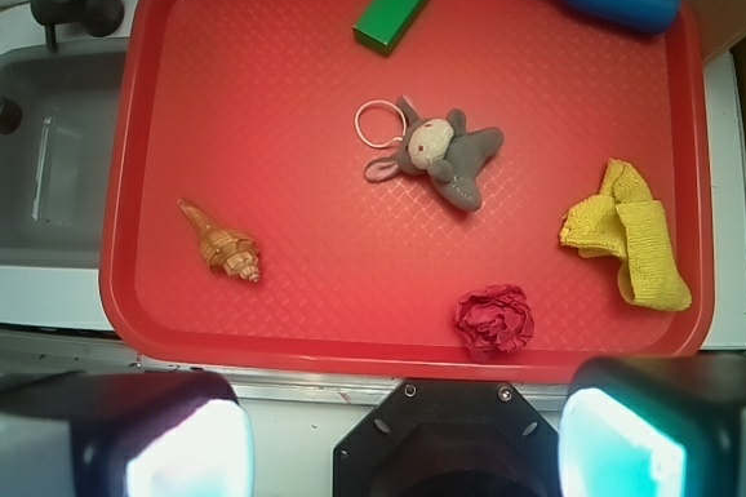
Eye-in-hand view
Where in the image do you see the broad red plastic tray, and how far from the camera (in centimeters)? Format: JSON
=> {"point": [258, 305], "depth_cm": 28.6}
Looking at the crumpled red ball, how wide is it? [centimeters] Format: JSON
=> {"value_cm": 4.5}
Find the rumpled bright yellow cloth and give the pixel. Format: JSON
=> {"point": [627, 235]}
